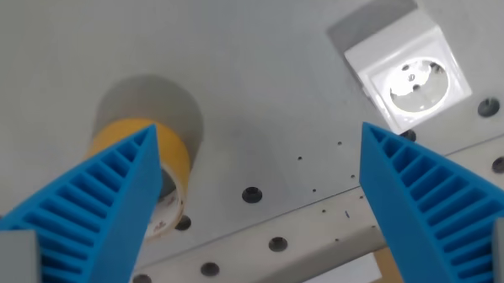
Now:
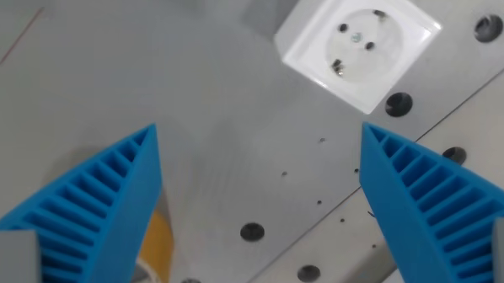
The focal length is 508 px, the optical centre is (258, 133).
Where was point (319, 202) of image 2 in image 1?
[314, 190]
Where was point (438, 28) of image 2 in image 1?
[470, 93]
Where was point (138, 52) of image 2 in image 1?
[240, 21]
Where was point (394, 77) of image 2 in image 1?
[423, 116]
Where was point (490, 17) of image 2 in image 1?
[491, 99]
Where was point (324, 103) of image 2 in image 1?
[355, 115]
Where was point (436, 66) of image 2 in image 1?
[444, 120]
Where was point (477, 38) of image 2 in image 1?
[478, 111]
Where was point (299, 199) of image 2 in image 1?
[300, 182]
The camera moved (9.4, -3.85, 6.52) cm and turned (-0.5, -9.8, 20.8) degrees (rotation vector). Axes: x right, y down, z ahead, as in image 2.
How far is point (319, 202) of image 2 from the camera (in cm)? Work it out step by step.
Same point in image 1: (314, 190)
Lens distortion: small
Without the rotation = (314, 190) rotated by (0.5, 9.8, -20.8) degrees = (419, 147)
Shift in x = 419 - 319 = 100 px
Pixels from centre = 419 - 258 = 161 px
Depth = (focal length × move right - pixels from centre × move ahead) / shift = (508 × 9.4 - 161 × 6.52) / 100 = (4775.2 - 1049.72) / 100 = 3725.48 / 100 = 37.3 cm
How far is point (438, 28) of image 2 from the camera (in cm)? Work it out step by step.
Same point in image 1: (470, 93)
Lens distortion: small
Without the rotation = (470, 93) rotated by (0.5, 9.8, -20.8) degrees = (547, -11)
Shift in x = 547 - 438 = 109 px
Pixels from centre = 547 - 258 = 289 px
Depth = (focal length × move right - pixels from centre × move ahead) / shift = (508 × 9.4 - 289 × 6.52) / 109 = (4775.2 - 1884.28) / 109 = 2890.92 / 109 = 26.5 cm
